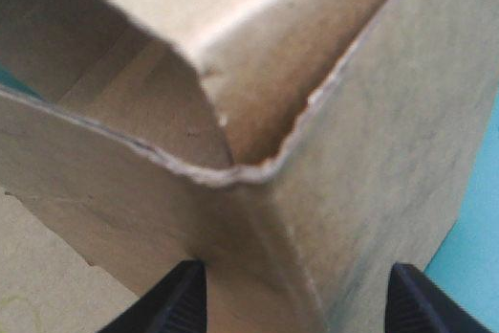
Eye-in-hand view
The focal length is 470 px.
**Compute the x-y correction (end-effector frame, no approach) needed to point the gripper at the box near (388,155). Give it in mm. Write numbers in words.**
Twenty-one millimetres to the right, then thirty-eight millimetres up

